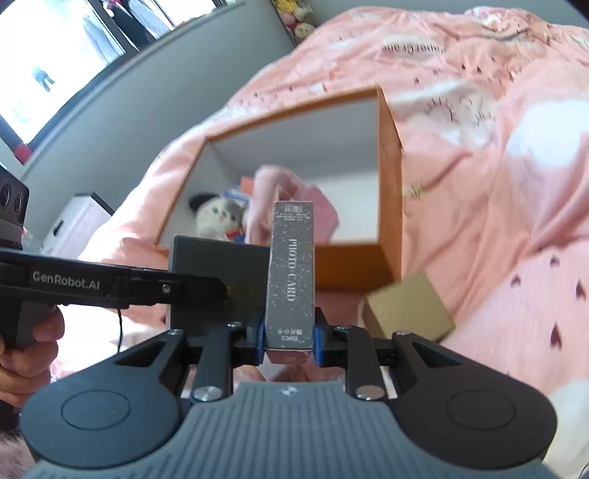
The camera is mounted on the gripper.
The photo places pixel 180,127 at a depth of 144.0 centimeters.
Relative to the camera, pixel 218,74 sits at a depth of 152.5 centimeters.
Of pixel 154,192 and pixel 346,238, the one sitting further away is pixel 154,192.
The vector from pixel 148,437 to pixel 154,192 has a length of 44.2 centimeters.
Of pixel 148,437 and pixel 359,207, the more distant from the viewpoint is pixel 359,207.
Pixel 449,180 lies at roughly 30.7 centimeters from the camera.
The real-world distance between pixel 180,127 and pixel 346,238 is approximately 149.1 centimeters.
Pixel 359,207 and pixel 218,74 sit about 170.0 centimeters from each other.
